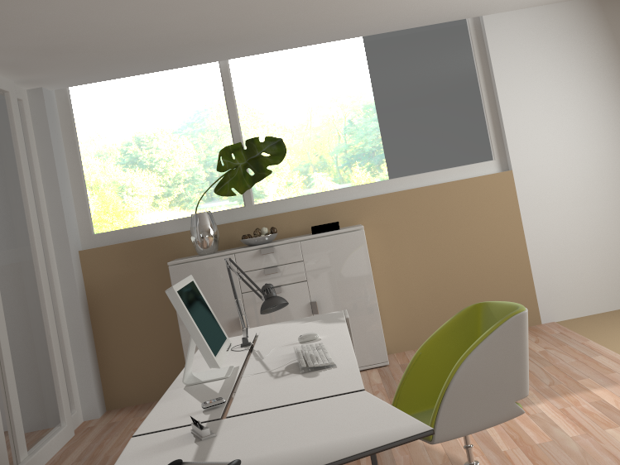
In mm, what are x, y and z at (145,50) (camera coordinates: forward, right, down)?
(5170, -1173, -1295)

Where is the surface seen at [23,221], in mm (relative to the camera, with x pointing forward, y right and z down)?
(5257, -2011, -86)

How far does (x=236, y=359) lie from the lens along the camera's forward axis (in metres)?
3.51

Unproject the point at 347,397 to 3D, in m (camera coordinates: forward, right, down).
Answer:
(2.50, 0.13, 0.55)

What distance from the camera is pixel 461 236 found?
237 inches

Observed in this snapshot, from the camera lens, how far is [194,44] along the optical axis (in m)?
5.22

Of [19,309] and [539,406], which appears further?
[19,309]

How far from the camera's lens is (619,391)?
13.3 ft

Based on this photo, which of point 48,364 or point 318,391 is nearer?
point 318,391

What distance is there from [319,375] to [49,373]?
10.1ft

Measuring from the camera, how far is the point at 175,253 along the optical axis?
6.03m

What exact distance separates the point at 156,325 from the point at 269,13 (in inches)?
108

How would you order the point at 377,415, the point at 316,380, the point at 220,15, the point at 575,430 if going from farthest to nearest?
1. the point at 220,15
2. the point at 575,430
3. the point at 316,380
4. the point at 377,415

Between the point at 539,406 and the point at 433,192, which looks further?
the point at 433,192

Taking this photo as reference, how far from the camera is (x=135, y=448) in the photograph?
241 centimetres

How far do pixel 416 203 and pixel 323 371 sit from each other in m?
3.27

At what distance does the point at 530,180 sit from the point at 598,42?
4.32ft

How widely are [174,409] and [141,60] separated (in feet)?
11.1

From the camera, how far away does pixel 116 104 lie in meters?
6.08

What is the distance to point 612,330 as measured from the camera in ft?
17.7

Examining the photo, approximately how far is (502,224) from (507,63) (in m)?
1.36

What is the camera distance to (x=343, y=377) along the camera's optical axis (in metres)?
2.77

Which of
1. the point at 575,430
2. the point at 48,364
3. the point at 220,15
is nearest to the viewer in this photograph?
the point at 575,430
